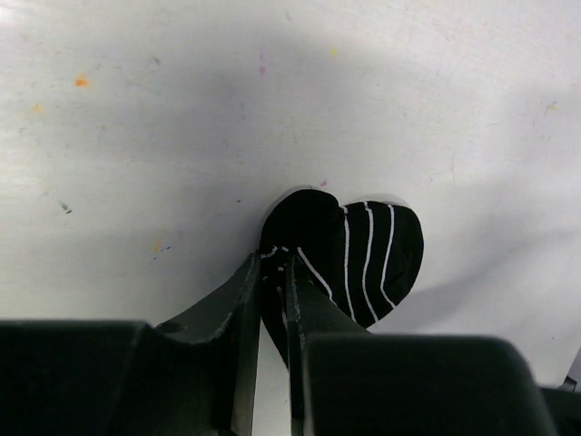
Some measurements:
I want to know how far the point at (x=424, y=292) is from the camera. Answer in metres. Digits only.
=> 0.232
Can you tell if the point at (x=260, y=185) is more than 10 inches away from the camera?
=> No.
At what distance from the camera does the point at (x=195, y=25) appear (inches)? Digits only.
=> 4.4
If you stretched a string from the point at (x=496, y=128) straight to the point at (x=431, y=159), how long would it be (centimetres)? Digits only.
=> 5.5
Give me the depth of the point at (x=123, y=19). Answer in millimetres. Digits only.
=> 102
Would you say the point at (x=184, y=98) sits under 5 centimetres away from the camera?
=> No.
